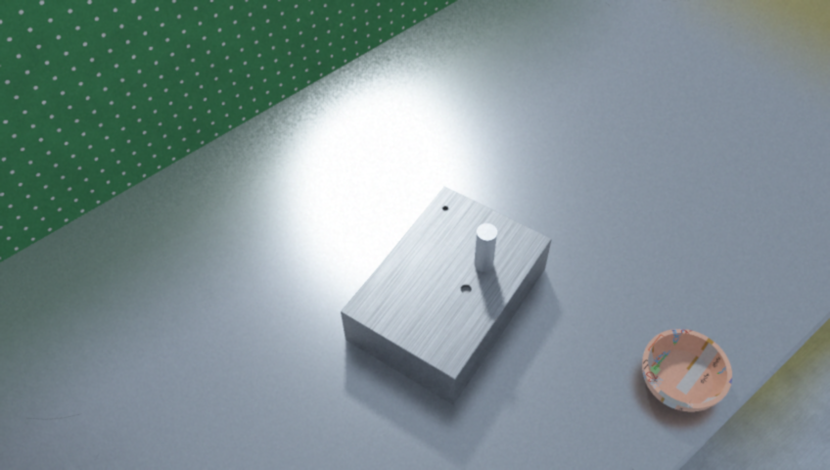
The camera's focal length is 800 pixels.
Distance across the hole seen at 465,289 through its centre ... 0.9 cm
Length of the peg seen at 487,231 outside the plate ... 4.6 cm
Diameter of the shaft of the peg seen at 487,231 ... 1.6 cm
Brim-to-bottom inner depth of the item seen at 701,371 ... 1.8 cm
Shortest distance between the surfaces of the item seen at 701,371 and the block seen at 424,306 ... 10.9 cm
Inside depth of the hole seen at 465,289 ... 0.4 cm
